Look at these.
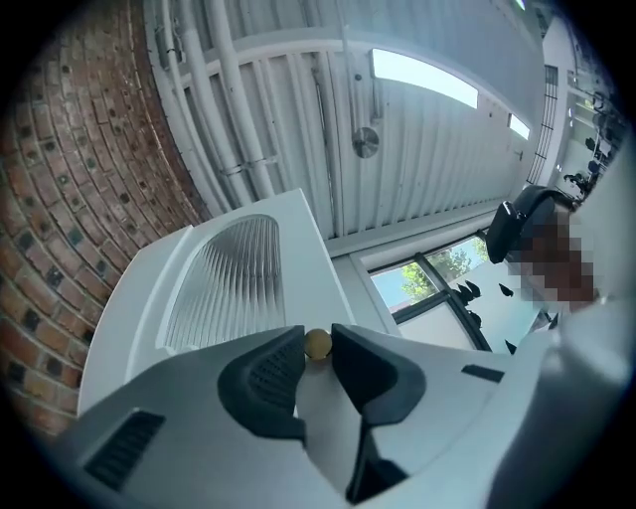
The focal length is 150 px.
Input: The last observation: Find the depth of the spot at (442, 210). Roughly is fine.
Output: 1.9 metres
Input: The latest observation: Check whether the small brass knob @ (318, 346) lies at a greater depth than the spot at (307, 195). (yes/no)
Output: No
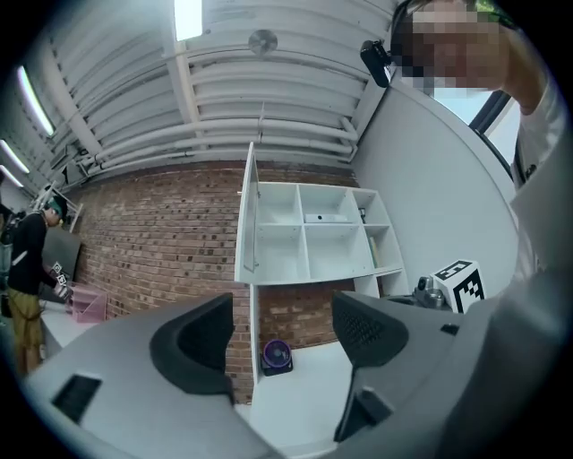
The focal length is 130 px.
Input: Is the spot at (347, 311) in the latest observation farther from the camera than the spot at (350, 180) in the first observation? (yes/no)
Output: No
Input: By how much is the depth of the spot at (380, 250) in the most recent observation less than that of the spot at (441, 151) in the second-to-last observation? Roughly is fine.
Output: 0.3 metres
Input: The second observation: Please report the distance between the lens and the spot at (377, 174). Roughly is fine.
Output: 1.2 metres
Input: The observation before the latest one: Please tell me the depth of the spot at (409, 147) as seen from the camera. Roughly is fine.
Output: 1.3 metres
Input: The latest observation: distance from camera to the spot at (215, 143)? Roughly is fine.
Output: 1.2 metres
